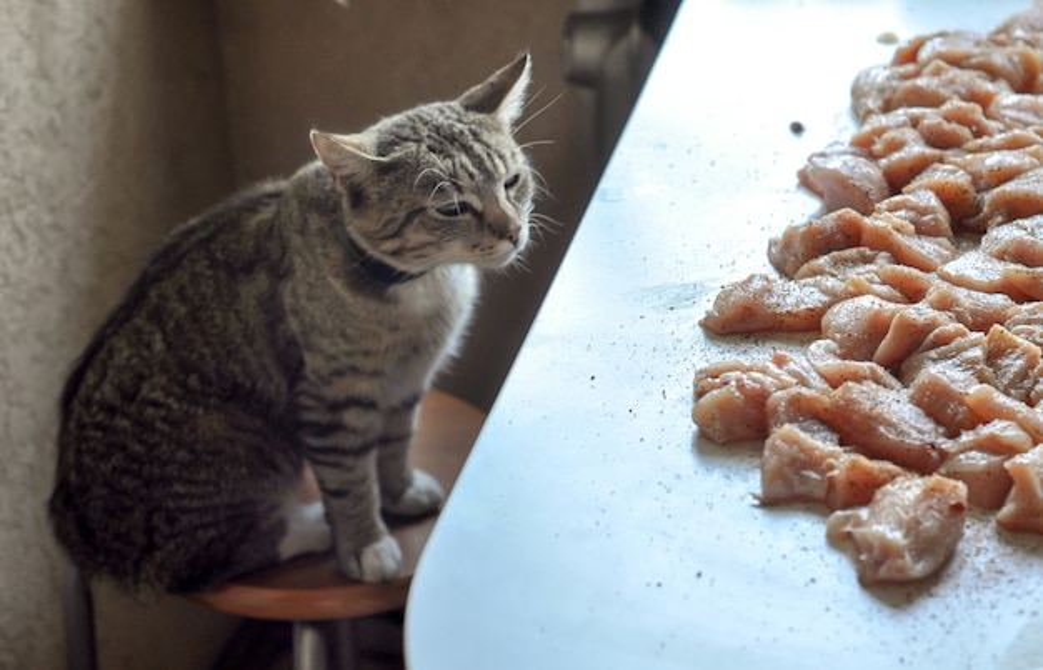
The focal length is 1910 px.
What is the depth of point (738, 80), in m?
1.247
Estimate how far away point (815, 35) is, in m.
1.295
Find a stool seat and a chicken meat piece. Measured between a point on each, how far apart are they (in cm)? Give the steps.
Stool seat: at (320, 570), depth ≈ 124.7 cm
Chicken meat piece: at (818, 469), depth ≈ 92.5 cm
Difference in the image plane ≈ 29.0 cm
Depth difference = 124.7 - 92.5 = 32.2 cm
Distance = √(difference in the image plane² + depth difference²) = √(29.0² + 32.2²) = 43.3 cm
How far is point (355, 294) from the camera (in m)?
1.170
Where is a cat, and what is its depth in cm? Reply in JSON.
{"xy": [294, 354], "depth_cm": 120.3}
